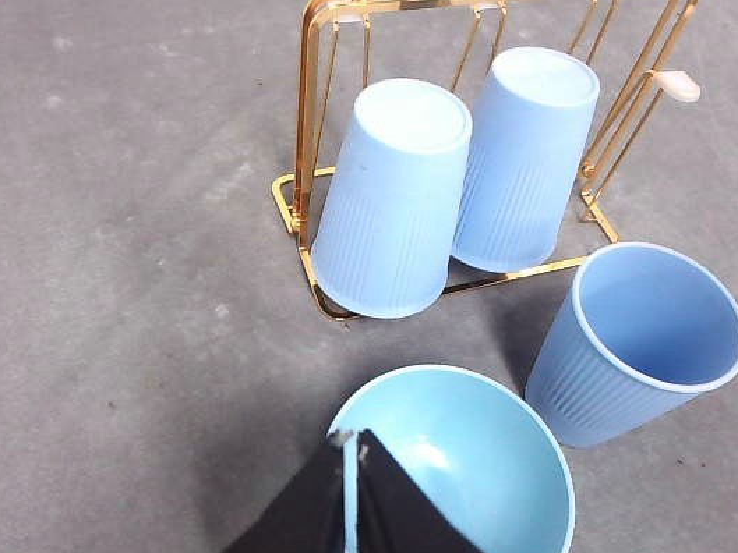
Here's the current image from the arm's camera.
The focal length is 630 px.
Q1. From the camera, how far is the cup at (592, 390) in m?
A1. 0.315 m

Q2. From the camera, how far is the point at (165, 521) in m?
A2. 0.321 m

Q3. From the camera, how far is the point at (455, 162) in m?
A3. 0.298 m

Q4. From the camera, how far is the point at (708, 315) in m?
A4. 0.324 m

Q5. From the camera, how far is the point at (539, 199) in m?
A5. 0.356 m

